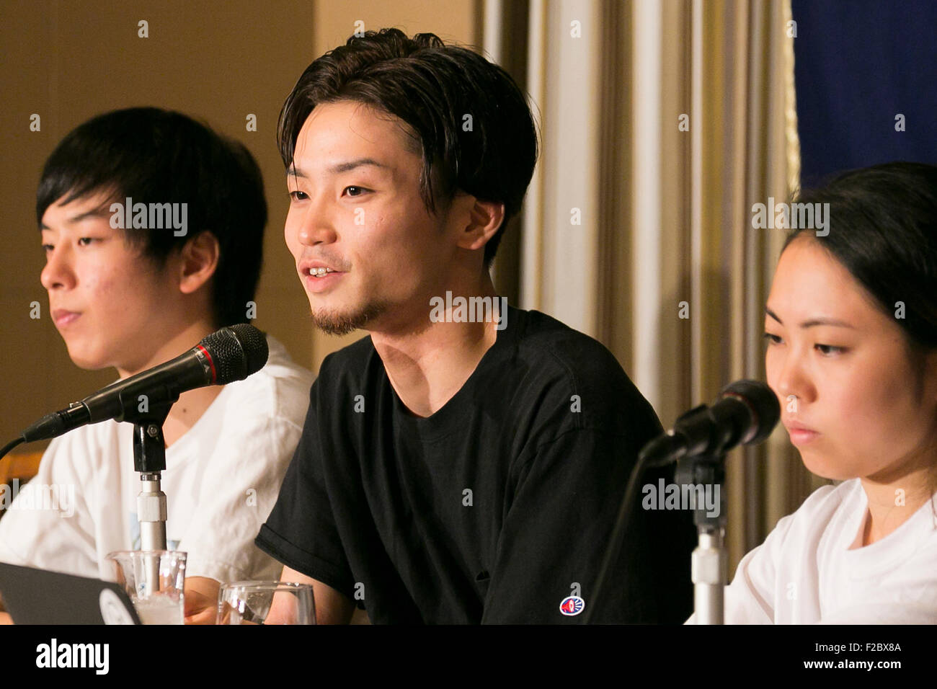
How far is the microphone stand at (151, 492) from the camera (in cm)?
109.7
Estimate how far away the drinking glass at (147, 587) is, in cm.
103.1
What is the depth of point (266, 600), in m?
1.022
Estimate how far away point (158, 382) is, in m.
1.104
